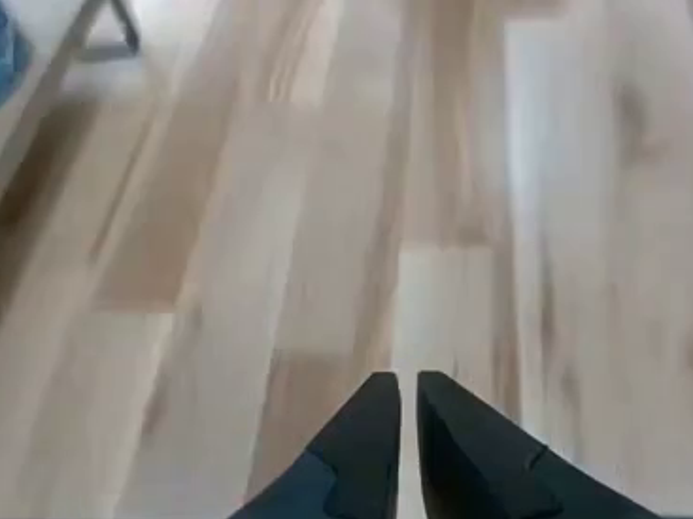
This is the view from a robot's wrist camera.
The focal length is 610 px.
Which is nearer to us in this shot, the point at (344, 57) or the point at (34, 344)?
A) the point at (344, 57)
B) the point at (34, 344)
B)
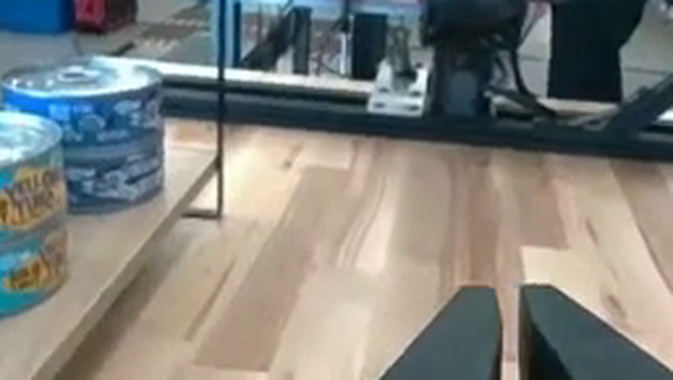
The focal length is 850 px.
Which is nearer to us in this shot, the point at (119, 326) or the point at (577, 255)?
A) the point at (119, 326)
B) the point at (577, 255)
A)
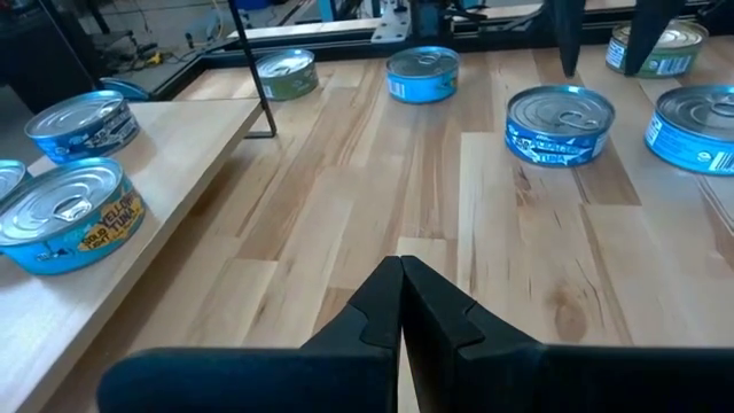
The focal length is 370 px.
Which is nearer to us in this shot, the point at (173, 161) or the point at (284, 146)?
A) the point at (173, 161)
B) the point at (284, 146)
A)
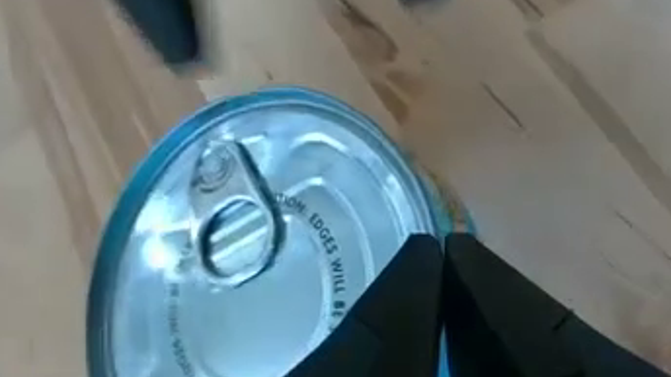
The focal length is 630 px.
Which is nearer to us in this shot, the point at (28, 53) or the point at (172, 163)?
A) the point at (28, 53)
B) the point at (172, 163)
B)
